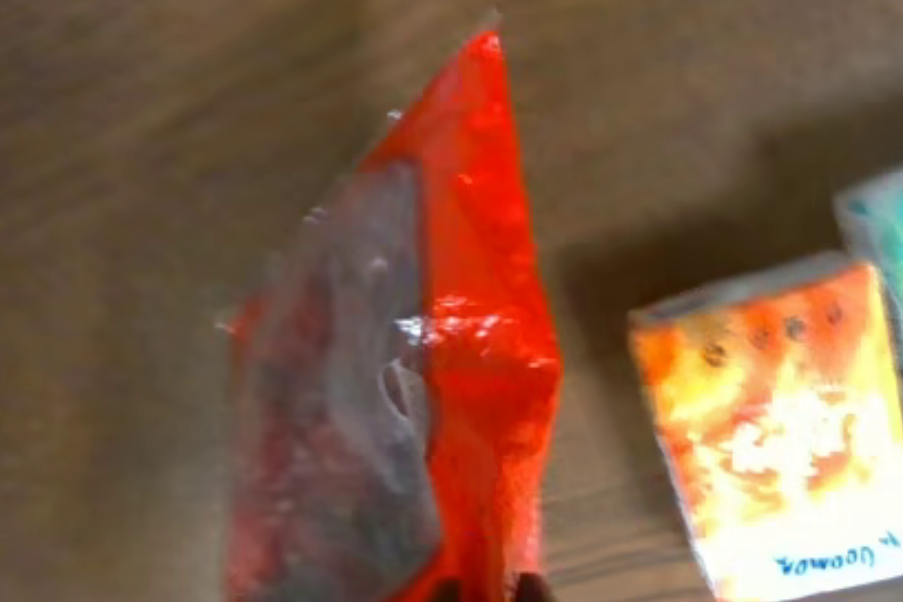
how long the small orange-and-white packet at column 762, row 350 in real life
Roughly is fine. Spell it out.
Three inches
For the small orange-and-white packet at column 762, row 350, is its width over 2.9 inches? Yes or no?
No
